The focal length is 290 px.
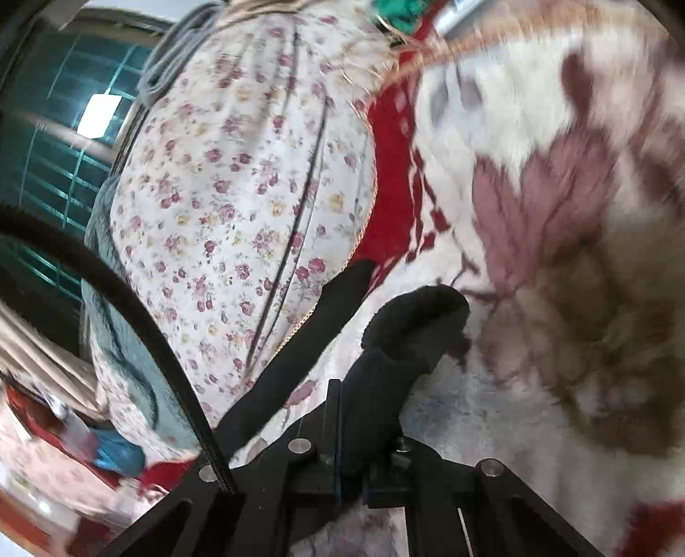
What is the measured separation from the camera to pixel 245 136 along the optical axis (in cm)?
44.2

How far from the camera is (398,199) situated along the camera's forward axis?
1.072ft

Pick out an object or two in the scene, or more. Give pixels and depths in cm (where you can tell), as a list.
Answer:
- black pants (401, 344)
- dark window (42, 139)
- quilt (229, 209): 48.9 cm

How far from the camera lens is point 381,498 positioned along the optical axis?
61mm

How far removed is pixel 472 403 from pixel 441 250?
0.491 feet

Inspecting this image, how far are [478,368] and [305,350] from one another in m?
0.23

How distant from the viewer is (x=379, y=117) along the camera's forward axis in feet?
0.97

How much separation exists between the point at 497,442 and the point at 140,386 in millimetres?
802

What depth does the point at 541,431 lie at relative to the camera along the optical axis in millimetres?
98

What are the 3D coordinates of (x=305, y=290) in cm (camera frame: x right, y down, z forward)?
(-5.8, 1.9, 45.2)

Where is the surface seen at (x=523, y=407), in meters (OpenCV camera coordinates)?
(0.093, 0.062, 0.114)

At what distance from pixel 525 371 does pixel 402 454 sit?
9.6 centimetres

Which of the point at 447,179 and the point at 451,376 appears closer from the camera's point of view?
the point at 451,376

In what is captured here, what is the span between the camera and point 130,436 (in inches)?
30.86

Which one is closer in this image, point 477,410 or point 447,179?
point 477,410

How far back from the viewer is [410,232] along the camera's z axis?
31.2 centimetres

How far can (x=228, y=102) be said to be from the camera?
41.0 cm

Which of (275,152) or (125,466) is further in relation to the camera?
(125,466)
